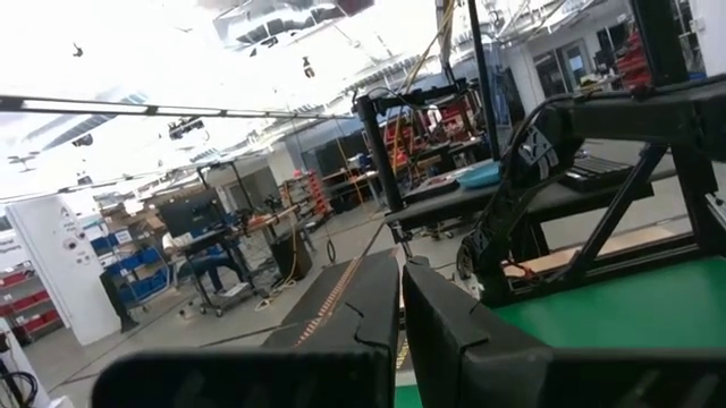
how far apart point <593, 291> and point <404, 203>
Report lengths in m. Reply in plain English. About 0.70 metres apart.
Which sits further from the lens, point <588, 40> or point <404, 203>? Reply in plain English. It would be point <588, 40>.
Which has the larger distance to the camera, point <354, 47> or point <690, 253>? Reply in plain English. It's point <354, 47>.
Report the depth value at point <311, 77>. Report lengths in m. Reply in plain English. 5.54 metres, roughly.
What is the depth value of point <593, 291> (m)? Reply in plain English. About 0.67 metres.
What's the distance to point <436, 260> from the camera position (m)? Reply in plain English. Somewhere near 3.33 metres.
